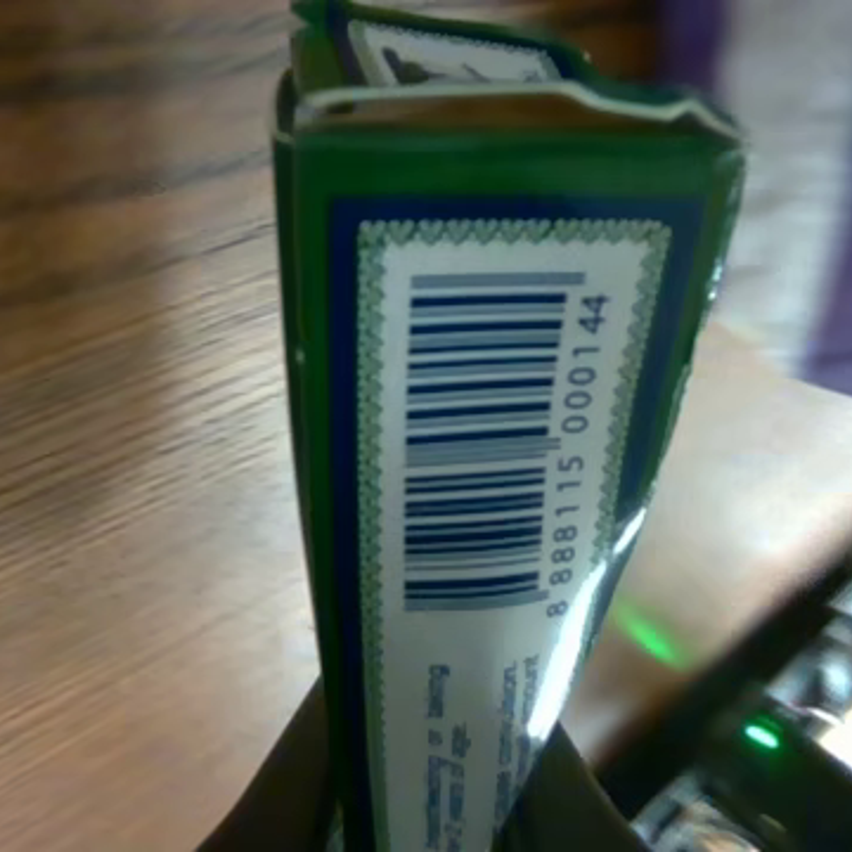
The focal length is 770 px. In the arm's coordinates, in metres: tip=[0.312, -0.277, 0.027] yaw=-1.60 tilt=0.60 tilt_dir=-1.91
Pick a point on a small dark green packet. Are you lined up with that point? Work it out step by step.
Small dark green packet: at (510, 188)
Where the gripper would land, going straight down: (287, 514)
Gap right in the image ≈ -0.006 m (as if seen from straight overhead; perspective puts the point's pixel right of the landing spot)
Gap up in the image ≈ 0.070 m
Image right, in the arm's axes = (cos(yaw), sin(yaw)) = (cos(-1.60), sin(-1.60)) = (-0.029, -1.000)
Image up, in the arm's axes = (-sin(yaw), cos(yaw)) = (1.000, -0.029)
Move = gap right × image right + gap up × image up = -0.006 × (-0.029, -1.000) + 0.070 × (1.000, -0.029) = (0.070, 0.004) m
Goal = tip + move = (0.312, -0.277) + (0.070, 0.004) = (0.382, -0.273) m
Distance to move = √(0.070² + 0.004²) = 0.070 m
Lined up (within 0.02 m)? 0.070 ≥ 0.02, so no
